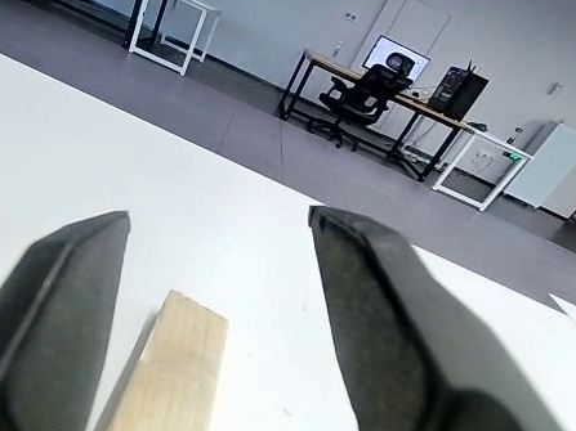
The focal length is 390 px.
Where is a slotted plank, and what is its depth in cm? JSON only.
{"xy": [164, 413], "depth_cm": 13.9}
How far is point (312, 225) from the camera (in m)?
0.096
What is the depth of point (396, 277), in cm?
6.5
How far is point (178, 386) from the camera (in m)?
0.150
